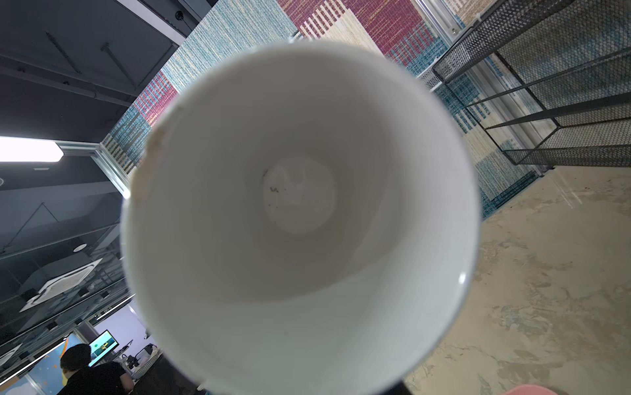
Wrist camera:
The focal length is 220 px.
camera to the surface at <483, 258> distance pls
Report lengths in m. ~0.492 m.
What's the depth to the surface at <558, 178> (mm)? ~520 mm.
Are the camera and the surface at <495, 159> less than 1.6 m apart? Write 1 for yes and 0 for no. 1
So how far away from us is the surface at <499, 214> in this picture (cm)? ~56.4 cm.
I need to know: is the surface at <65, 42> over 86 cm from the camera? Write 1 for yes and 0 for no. 1
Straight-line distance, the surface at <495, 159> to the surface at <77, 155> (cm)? ~125.7 cm.
